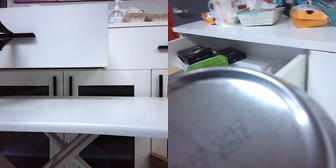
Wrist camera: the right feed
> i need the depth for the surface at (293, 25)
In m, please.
That's 0.471 m.
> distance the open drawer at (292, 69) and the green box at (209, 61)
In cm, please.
It's about 35.4 cm.
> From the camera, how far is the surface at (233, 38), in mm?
474 mm from the camera.
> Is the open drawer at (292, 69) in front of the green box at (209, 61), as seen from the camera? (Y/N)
Y.
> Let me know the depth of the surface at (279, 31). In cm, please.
It's 43.3 cm away.
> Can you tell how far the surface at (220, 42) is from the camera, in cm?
The surface at (220, 42) sits about 78.3 cm away.
